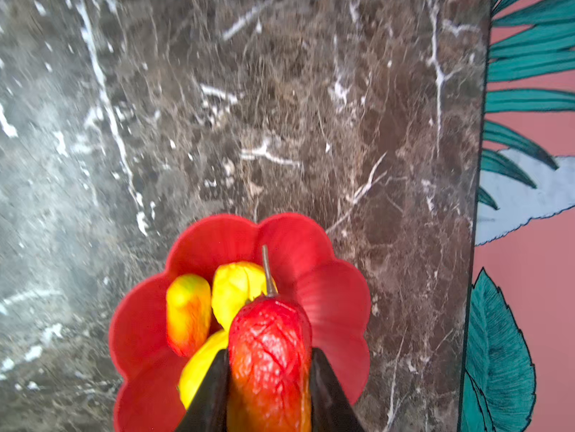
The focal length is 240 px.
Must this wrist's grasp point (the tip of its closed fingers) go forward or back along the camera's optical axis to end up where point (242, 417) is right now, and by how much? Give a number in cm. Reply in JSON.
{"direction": "back", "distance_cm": 1.8}

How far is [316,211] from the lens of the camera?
29.9 cm

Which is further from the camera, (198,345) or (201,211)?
(201,211)

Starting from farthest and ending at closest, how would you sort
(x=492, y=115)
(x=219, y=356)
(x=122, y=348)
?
(x=492, y=115)
(x=122, y=348)
(x=219, y=356)

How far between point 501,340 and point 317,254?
1.164ft

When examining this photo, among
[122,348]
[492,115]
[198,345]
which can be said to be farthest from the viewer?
[492,115]

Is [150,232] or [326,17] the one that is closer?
[150,232]

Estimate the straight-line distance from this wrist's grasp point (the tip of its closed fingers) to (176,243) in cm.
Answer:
13.7

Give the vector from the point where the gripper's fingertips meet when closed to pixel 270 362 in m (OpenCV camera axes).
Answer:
(0.004, -0.008, -0.016)

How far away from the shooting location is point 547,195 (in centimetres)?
35.7

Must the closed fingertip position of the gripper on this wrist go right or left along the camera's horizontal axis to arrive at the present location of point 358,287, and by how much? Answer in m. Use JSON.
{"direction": "right", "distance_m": 0.082}

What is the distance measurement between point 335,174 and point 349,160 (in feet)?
0.089

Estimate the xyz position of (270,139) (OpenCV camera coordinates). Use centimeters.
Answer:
(-2.0, -8.0, 27.4)

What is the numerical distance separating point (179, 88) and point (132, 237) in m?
0.147

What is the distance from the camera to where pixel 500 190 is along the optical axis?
0.405 meters

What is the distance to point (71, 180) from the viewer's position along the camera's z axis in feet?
0.677

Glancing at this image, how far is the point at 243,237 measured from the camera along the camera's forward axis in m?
0.234

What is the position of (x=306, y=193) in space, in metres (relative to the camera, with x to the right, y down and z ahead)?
(0.021, -0.024, 0.293)

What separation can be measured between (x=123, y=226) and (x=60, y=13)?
0.182m

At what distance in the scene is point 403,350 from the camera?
0.357m

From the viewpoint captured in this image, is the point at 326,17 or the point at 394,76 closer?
the point at 326,17

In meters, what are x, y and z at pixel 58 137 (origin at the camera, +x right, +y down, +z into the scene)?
(-0.207, -0.066, 0.201)

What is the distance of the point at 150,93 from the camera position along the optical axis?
0.227 m

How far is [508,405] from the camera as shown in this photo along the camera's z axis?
0.384 meters

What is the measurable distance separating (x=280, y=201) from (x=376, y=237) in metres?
0.142

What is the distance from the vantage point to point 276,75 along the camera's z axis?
27.4 centimetres

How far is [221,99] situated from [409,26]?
0.270m
